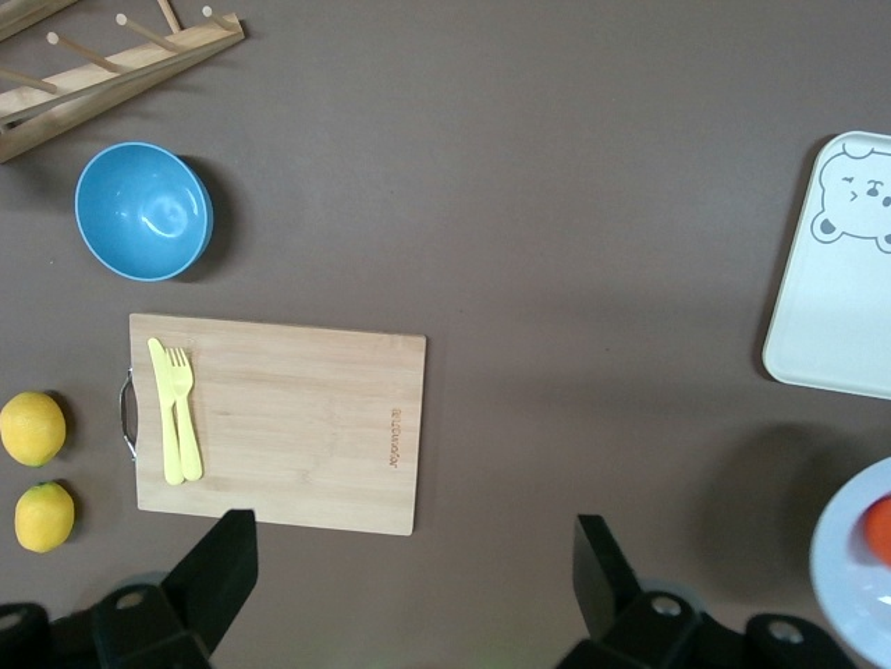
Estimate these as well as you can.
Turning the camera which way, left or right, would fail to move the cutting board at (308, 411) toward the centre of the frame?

Right.

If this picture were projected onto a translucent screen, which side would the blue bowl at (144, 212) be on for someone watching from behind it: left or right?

Right.

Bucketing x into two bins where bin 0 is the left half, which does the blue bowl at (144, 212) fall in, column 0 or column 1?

Column 0.

